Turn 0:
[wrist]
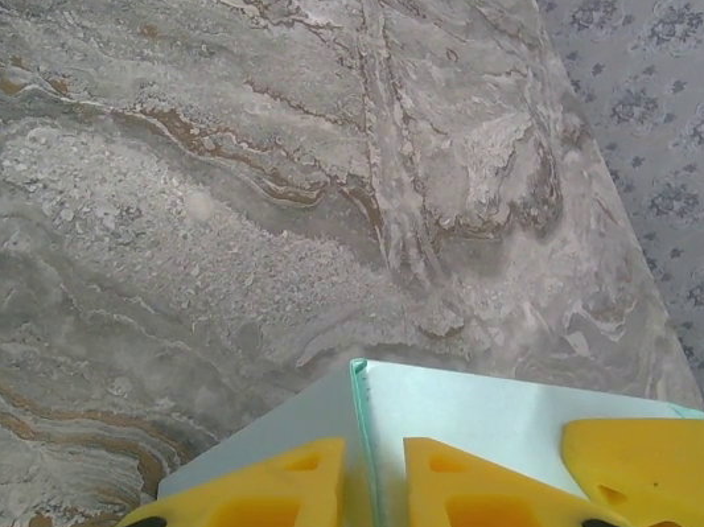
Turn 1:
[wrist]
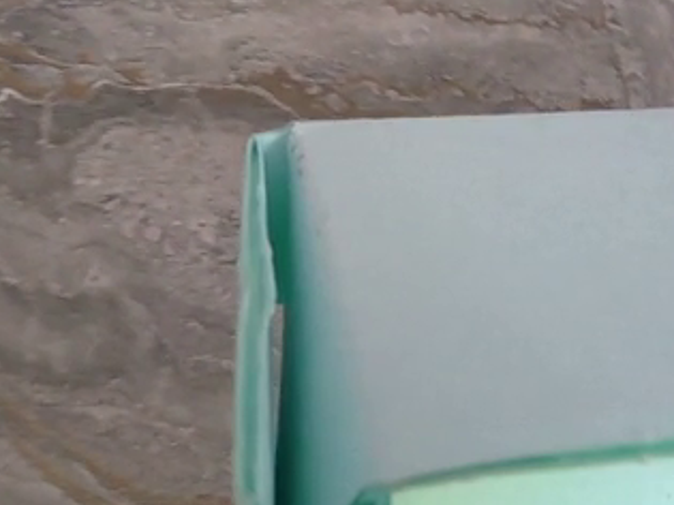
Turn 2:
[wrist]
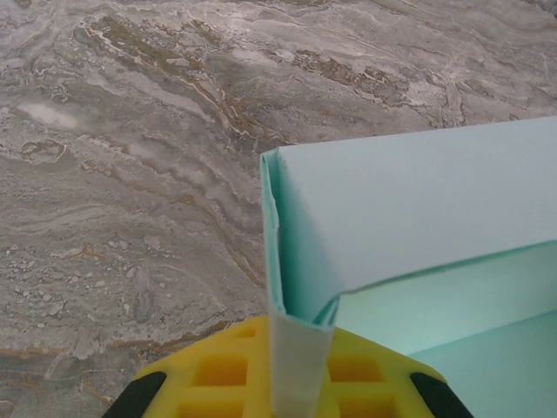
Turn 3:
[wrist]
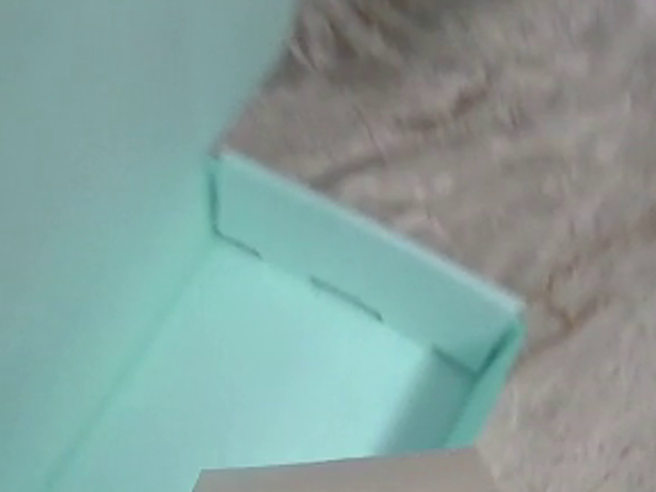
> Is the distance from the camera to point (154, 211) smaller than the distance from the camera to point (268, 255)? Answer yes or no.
Yes.
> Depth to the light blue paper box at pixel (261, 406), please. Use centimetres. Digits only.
27.5
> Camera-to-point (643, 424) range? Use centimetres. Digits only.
28.1
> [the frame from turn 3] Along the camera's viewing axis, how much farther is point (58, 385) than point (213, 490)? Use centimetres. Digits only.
15.3
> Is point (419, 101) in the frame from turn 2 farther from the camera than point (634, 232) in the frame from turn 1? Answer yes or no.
Yes.
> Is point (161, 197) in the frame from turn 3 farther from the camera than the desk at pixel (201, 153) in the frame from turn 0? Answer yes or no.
Yes.
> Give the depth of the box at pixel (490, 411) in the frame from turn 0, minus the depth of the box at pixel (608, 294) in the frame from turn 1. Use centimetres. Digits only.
6.1
